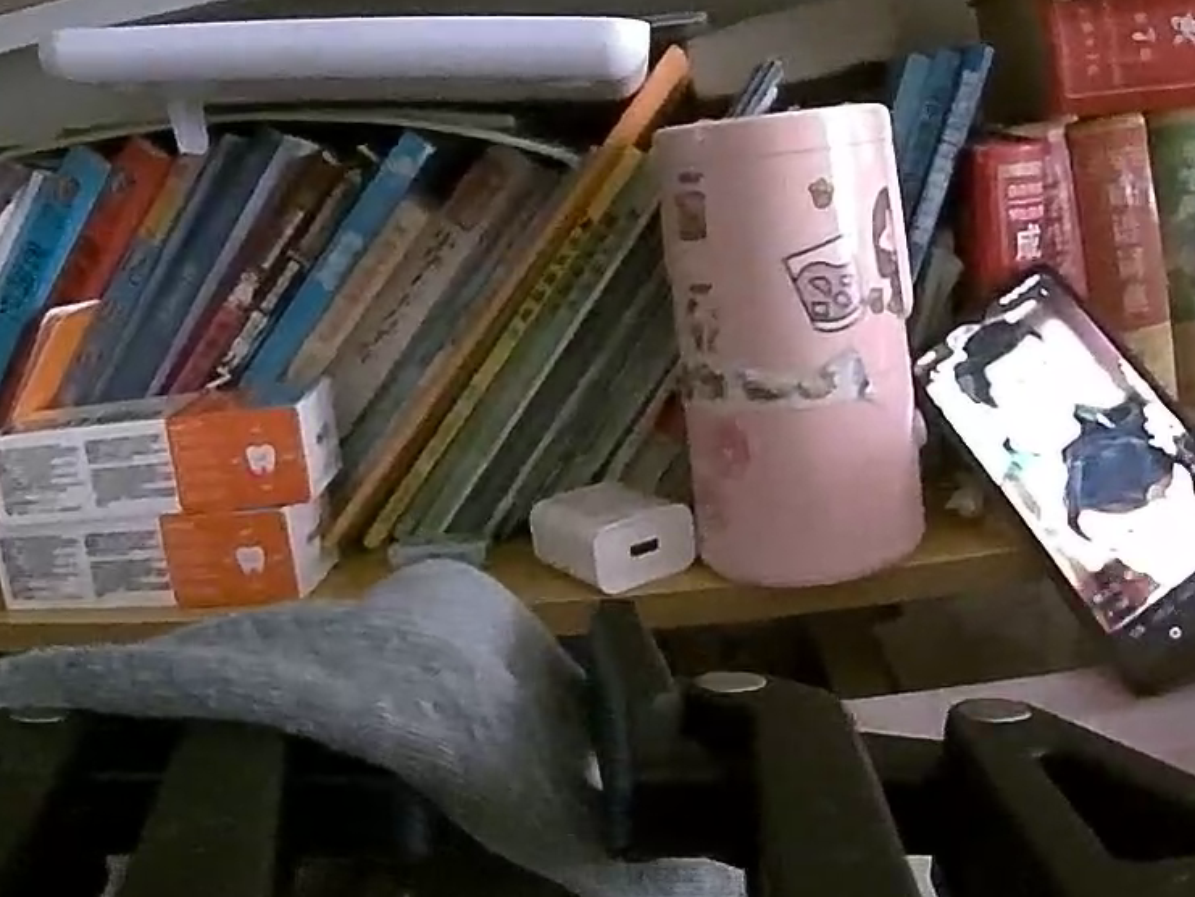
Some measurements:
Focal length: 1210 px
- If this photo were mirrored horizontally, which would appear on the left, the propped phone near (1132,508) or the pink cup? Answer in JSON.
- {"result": "the propped phone"}
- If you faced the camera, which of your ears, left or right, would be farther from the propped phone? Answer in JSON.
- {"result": "right"}
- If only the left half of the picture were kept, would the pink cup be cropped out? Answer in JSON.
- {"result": "yes"}
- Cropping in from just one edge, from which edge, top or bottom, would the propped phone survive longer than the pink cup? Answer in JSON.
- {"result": "top"}
